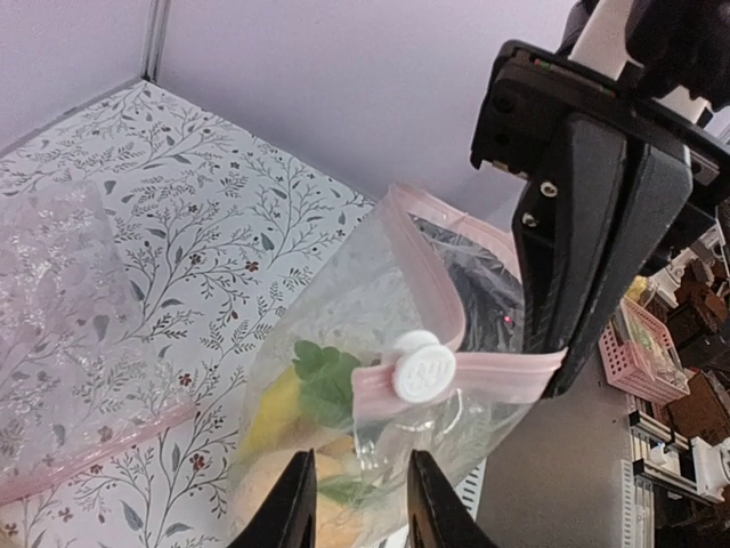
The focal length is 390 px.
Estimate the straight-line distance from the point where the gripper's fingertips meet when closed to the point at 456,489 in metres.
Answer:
0.402

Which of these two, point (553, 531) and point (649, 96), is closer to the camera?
point (649, 96)

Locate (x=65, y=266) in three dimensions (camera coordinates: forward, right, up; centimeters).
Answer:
(37.5, -35.6, 0.3)

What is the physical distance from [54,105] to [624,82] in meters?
0.774

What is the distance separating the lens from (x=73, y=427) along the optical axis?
285 millimetres

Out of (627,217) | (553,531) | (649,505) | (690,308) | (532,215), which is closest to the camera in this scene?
(627,217)

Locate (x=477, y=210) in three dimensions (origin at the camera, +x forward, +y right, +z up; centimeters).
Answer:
(70.0, 21.7, 10.8)

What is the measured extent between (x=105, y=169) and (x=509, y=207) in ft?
2.259

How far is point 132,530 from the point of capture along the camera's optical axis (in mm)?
256

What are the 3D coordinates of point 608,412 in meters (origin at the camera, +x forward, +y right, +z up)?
(0.608, 0.473, -0.275)

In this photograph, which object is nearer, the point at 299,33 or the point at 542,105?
the point at 542,105

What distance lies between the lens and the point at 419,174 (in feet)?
2.264

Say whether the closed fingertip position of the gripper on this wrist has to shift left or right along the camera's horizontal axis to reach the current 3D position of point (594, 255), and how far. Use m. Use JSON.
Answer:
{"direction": "right", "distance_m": 0.063}

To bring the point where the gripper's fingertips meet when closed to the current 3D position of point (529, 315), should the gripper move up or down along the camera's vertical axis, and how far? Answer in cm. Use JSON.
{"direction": "up", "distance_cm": 3.7}

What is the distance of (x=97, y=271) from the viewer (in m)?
0.394

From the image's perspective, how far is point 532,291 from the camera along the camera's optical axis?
12.0cm

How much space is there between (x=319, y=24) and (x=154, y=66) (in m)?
0.399

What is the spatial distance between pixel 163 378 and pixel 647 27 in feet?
1.442

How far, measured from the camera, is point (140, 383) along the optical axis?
0.346 meters

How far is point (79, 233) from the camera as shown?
40.9 cm

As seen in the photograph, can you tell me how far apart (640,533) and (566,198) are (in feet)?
2.464

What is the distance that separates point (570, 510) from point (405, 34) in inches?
30.51

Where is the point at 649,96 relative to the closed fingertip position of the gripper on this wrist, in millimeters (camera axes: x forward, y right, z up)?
(4, 97, 110)

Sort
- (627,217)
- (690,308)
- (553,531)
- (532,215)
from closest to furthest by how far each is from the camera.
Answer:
(627,217) < (532,215) < (553,531) < (690,308)

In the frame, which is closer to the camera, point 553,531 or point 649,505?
point 553,531

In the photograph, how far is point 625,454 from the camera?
55.9cm

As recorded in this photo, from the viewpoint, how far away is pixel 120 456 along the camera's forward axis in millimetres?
293
